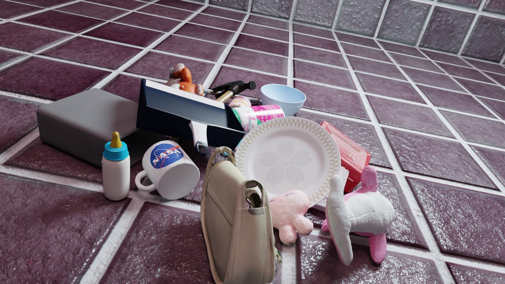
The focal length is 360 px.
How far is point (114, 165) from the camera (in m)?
0.668
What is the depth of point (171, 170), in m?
0.708
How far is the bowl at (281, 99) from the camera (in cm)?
119.2
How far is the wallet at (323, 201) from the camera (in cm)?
81.9
